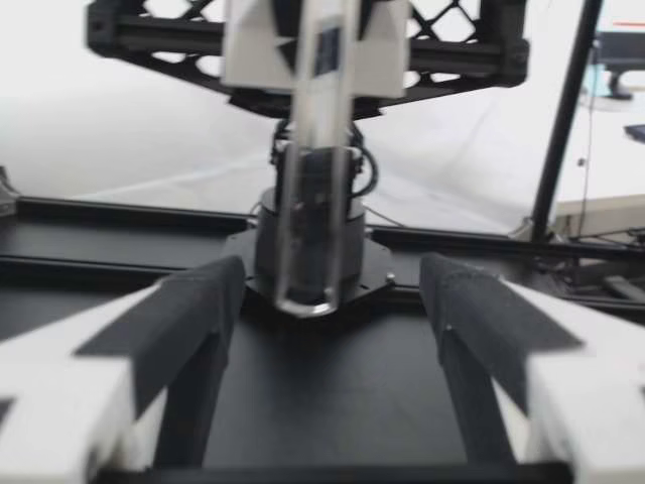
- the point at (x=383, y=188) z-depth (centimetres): 103
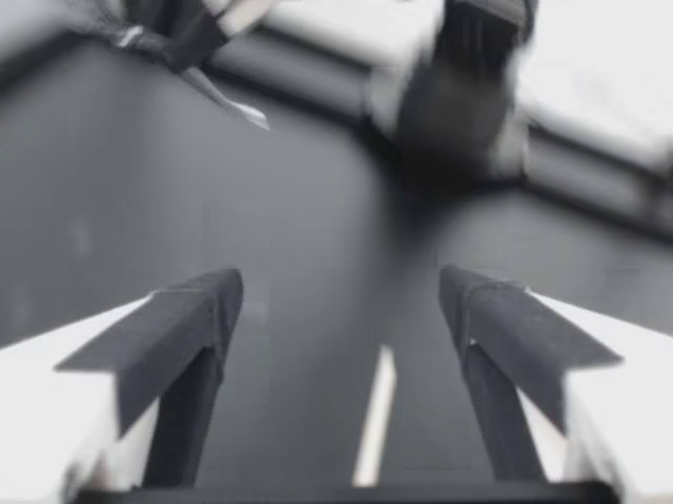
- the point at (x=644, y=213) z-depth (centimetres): 81
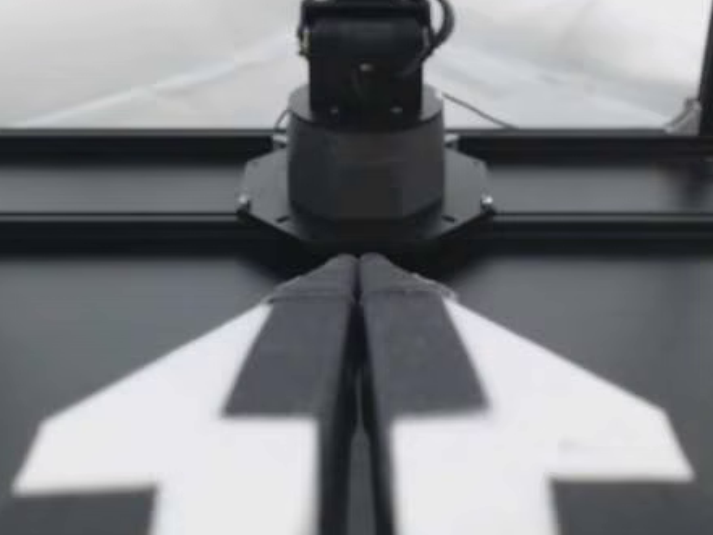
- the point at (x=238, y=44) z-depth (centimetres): 105
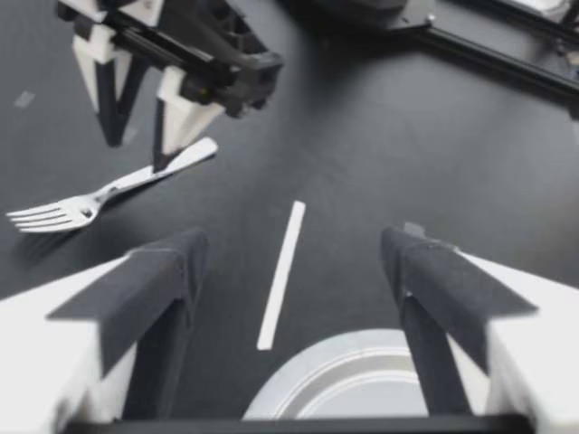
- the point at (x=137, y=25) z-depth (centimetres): 31
